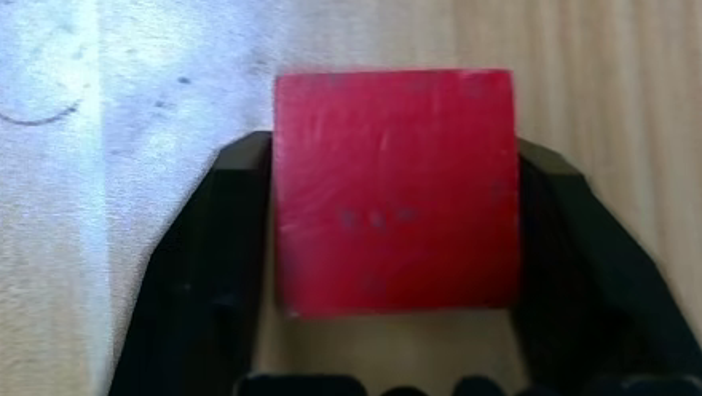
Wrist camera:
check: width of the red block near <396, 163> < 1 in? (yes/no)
no
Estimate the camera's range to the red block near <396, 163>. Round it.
I'd estimate 4 in.
